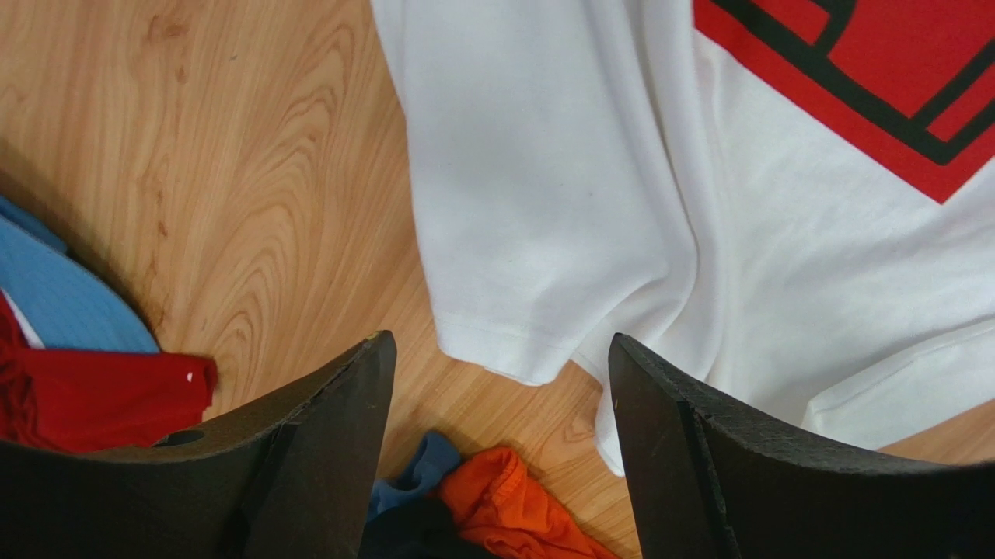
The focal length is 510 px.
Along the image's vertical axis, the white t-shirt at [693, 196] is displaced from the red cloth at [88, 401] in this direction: up.
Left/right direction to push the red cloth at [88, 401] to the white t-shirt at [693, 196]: right.
